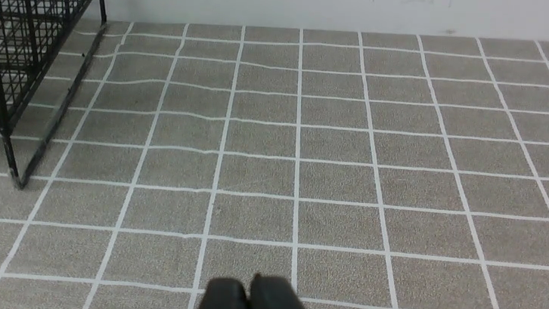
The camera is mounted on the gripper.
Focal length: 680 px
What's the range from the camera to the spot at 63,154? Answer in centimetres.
44.3
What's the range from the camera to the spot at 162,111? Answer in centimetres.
49.4
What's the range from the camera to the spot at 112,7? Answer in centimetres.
61.3
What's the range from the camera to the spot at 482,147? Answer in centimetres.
48.4
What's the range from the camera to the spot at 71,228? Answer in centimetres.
38.3
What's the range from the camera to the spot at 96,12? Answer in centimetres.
61.9
